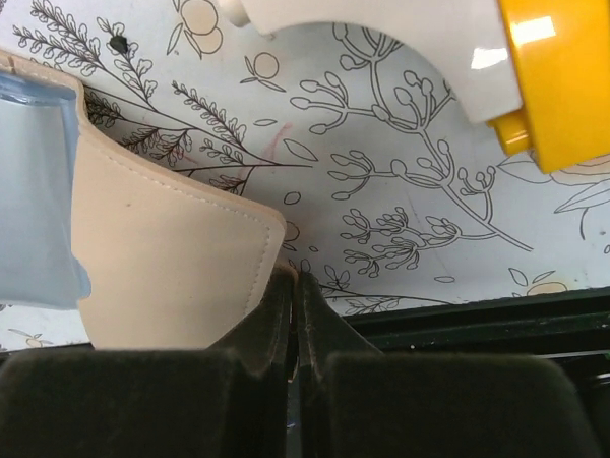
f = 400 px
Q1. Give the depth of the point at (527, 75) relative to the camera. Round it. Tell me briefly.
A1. The depth is 7 centimetres.

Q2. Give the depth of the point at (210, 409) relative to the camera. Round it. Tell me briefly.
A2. Roughly 3 centimetres from the viewpoint.

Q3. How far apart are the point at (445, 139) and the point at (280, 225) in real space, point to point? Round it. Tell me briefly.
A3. 5 centimetres

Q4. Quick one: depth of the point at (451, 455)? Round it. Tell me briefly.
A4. Somewhere near 3 centimetres.

